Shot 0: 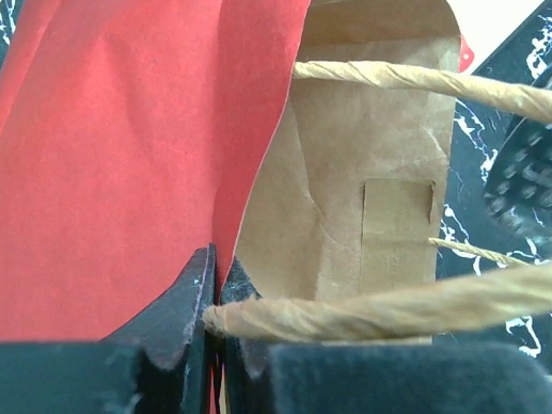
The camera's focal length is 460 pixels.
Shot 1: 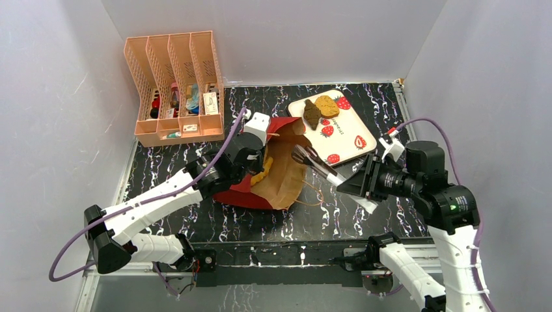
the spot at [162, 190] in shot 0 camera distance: 16 centimetres.
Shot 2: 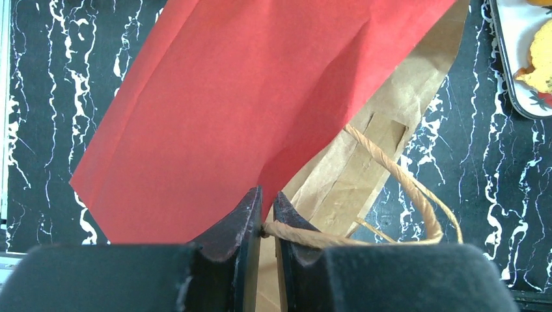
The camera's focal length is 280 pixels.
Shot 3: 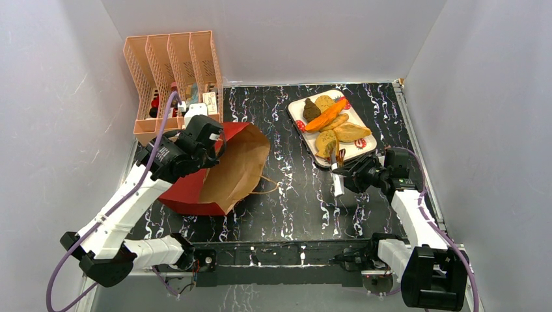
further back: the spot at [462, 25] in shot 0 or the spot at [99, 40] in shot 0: The spot at [462, 25] in shot 0.
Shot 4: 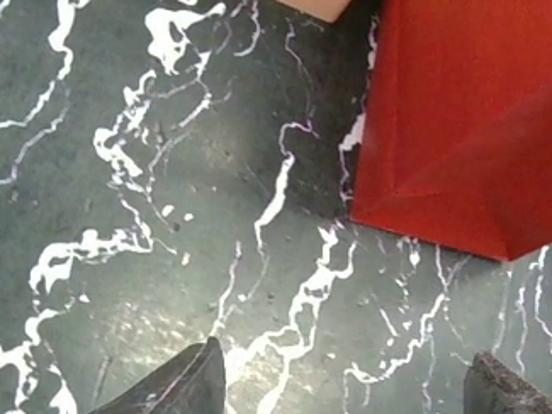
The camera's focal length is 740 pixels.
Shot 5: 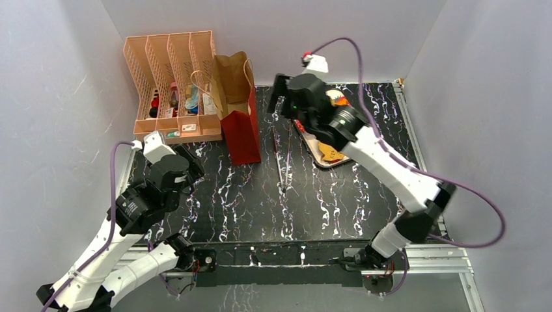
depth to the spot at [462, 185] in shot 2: 42 centimetres.
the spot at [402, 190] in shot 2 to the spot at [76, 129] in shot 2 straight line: 48 centimetres.
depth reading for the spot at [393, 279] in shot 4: 44 centimetres.
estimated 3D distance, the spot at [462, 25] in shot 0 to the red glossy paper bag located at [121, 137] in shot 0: 37 centimetres.
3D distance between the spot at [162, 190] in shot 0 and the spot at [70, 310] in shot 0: 6 centimetres.
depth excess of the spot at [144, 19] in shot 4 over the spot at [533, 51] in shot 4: 15 centimetres.
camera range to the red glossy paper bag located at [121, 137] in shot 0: 17 centimetres.
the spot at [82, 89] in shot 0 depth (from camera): 18 centimetres.
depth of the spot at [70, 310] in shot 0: 17 centimetres.
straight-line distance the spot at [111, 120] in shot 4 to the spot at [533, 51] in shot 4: 23 centimetres.
